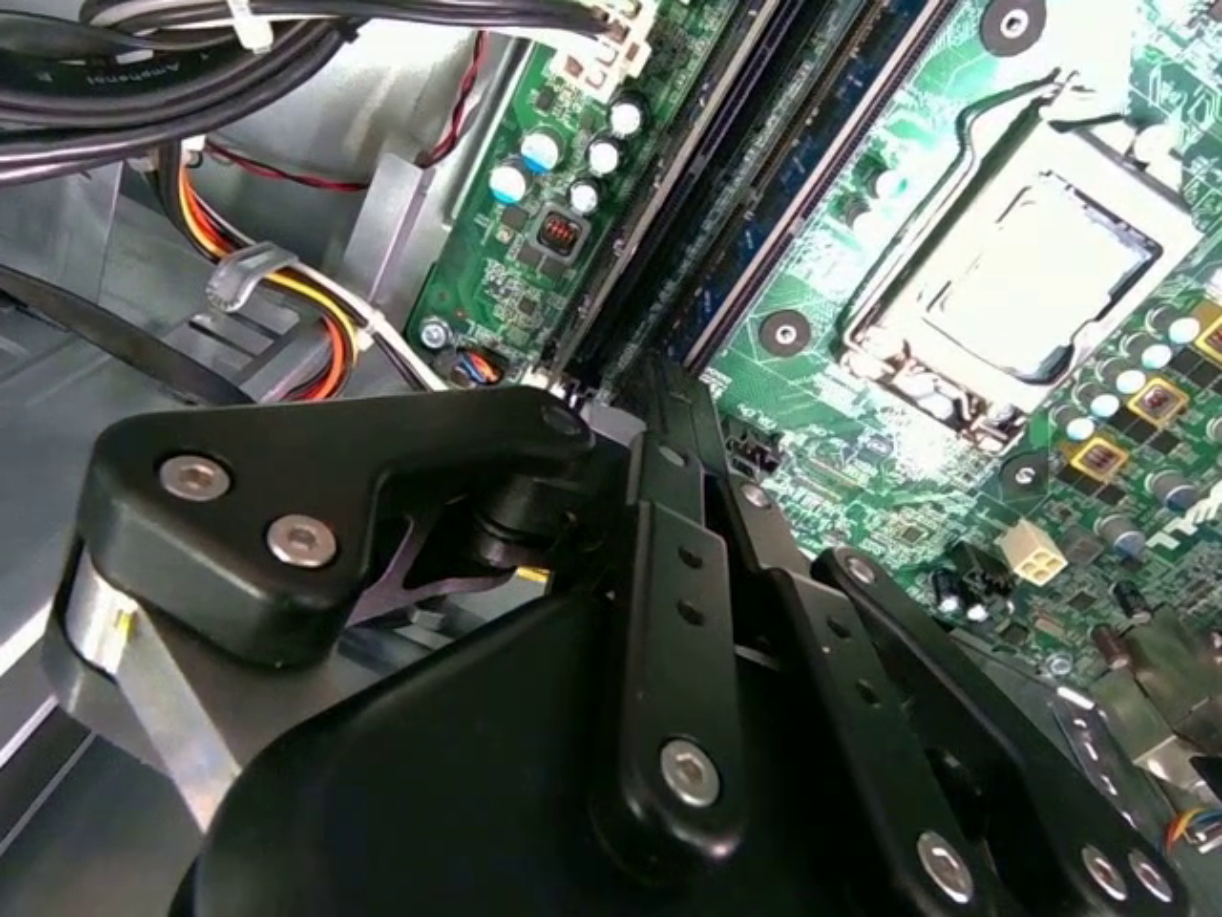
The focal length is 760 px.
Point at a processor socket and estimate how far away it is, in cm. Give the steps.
Pixel: (1045, 234)
Edges: (922, 207), (1120, 326)
Apparent size = sqrt((1120 - 922)^2 + (326 - 207)^2) = 231 px
Actual size ≈ 5.3 cm
Depth = focal length * actual size / apparent size = 760 * 5.3 / 231 = 17.4 cm
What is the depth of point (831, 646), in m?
0.090
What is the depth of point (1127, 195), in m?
0.155
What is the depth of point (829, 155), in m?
0.154
